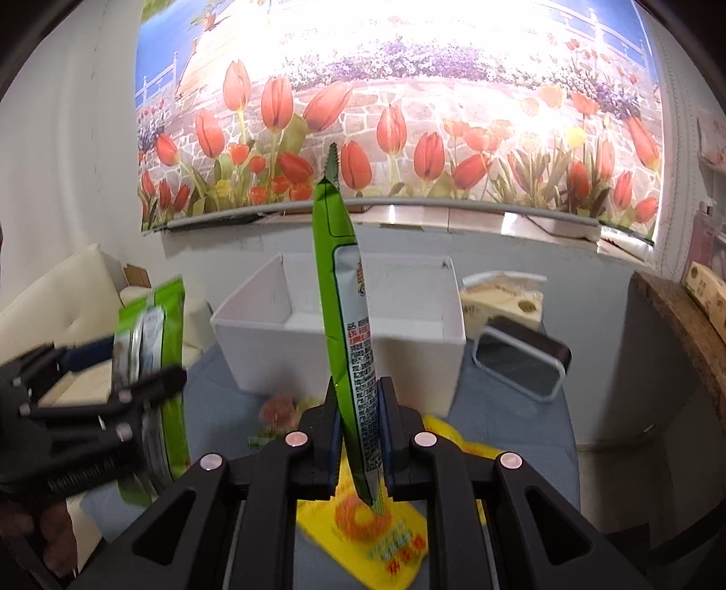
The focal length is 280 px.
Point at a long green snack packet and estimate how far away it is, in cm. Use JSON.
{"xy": [344, 302], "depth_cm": 8.9}
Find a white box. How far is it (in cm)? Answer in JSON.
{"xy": [268, 326], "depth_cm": 28.4}
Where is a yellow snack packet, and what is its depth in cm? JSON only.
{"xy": [381, 552], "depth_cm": 16.6}
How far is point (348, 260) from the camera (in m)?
0.09
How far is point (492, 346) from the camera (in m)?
0.34
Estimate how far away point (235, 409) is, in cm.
33.2
